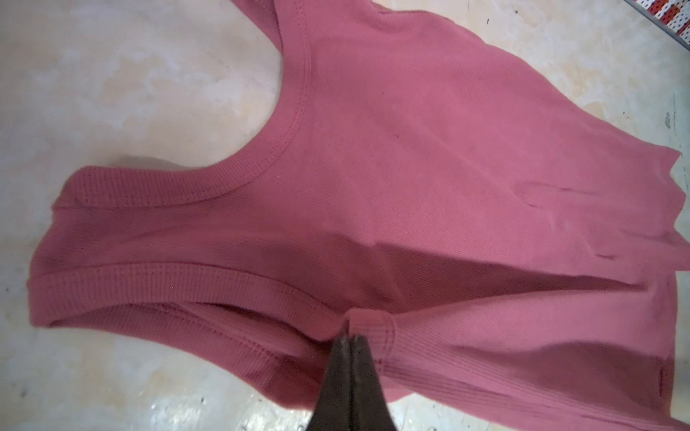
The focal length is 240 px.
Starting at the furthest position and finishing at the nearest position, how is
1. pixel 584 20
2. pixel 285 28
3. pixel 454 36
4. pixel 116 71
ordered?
pixel 584 20
pixel 454 36
pixel 285 28
pixel 116 71

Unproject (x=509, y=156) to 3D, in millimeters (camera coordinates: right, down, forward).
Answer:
(145, -48, 218)

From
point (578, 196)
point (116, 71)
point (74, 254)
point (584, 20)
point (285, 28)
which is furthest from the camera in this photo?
point (584, 20)

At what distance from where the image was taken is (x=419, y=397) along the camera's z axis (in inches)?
6.66

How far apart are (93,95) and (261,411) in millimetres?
195

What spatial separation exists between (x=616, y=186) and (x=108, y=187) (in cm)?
42.5

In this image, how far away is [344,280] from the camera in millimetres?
160

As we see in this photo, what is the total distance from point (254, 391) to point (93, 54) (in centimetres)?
20.6

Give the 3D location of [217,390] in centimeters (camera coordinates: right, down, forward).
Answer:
(-7.3, 9.3, 13.5)

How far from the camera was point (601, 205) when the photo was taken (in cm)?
24.1

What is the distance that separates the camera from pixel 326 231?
16.0 centimetres

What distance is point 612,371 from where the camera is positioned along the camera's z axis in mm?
211

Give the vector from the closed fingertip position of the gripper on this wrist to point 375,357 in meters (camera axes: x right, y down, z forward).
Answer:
(0.013, 0.012, 0.017)

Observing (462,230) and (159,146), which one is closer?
(159,146)

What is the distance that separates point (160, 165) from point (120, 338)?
0.090 meters

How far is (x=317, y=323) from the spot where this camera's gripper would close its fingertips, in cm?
5.4

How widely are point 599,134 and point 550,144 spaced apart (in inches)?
2.45

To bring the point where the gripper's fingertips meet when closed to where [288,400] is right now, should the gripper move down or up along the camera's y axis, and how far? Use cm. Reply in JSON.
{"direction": "down", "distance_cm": 5.0}

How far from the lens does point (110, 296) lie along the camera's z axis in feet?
0.384

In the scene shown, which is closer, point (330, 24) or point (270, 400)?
point (270, 400)

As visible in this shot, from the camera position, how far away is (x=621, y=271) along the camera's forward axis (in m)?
0.237

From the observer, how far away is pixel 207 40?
16.0 cm

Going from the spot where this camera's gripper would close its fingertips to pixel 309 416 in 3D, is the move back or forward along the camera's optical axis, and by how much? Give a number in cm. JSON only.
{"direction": "back", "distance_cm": 3.5}

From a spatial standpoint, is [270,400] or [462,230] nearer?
[270,400]

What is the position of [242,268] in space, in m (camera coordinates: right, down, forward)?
(-0.061, 0.030, 0.141)

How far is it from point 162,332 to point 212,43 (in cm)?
16.8

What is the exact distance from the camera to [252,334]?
0.133 meters
